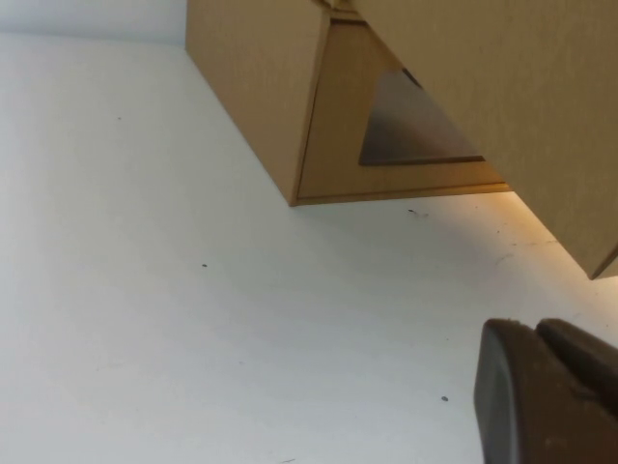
farther from camera: the point at (339, 17) than the point at (67, 87)? (Y/N)
N.

At what distance from the camera does the point at (245, 246) appear (cm)? Round it.
33 cm.

does the point at (38, 35) sit closer to the lens than the point at (552, 196) does
(Y/N)
N.

Tell me the distance from the camera to the point at (215, 347). I need it in cm. Round it.
27 cm.

From where this photo was taken, how far away is the point at (150, 228) (cm)? Round it.
33 cm.

I'm wondering how far the point at (245, 246) is from the point at (150, 228). I need it in cm. Round it.
5 cm.

